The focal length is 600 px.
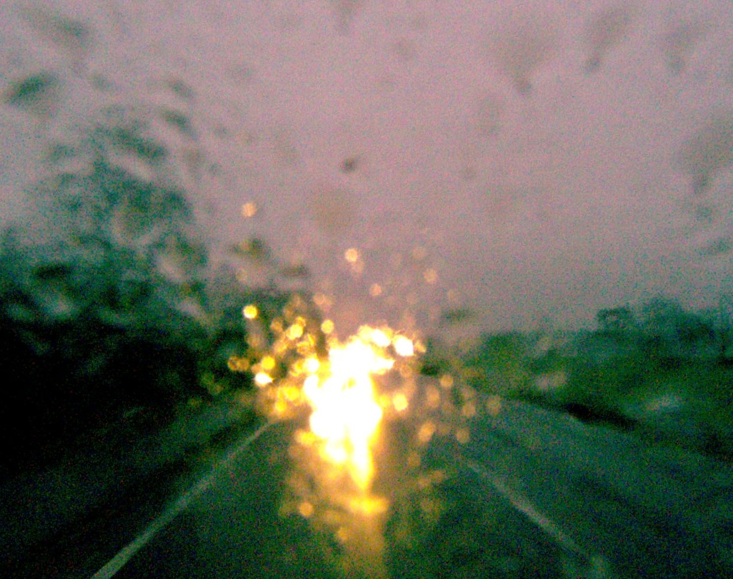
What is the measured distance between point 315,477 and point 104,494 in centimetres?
292

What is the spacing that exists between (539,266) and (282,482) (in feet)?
18.5

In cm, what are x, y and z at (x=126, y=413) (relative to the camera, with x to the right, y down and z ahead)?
(-709, 360, 1699)

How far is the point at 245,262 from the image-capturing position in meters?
58.6

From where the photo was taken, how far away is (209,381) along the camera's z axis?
2687 cm

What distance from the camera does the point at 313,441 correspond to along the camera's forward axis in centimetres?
1082

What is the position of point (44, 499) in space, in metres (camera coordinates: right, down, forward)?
(-4.33, 2.79, 7.62)

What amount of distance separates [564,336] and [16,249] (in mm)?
55762

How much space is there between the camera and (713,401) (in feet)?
102

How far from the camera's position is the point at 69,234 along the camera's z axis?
82.8 ft

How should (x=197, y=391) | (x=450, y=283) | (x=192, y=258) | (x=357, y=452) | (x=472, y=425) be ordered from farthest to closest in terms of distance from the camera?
(x=192, y=258) → (x=197, y=391) → (x=472, y=425) → (x=357, y=452) → (x=450, y=283)

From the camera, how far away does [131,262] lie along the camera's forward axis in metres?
29.2

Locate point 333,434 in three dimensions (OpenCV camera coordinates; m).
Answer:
(-0.70, 2.84, 11.53)

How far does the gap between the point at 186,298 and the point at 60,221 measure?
22.3 feet

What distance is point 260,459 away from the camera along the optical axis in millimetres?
9000

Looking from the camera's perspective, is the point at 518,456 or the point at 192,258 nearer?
the point at 518,456

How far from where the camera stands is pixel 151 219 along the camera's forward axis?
28839mm

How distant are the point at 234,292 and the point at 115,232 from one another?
113 ft

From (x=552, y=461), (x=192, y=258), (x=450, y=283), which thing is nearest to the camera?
(x=450, y=283)

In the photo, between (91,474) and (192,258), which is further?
(192,258)

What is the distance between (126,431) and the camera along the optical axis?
1447cm

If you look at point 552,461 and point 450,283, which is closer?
point 450,283

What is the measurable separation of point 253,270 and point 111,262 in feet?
102
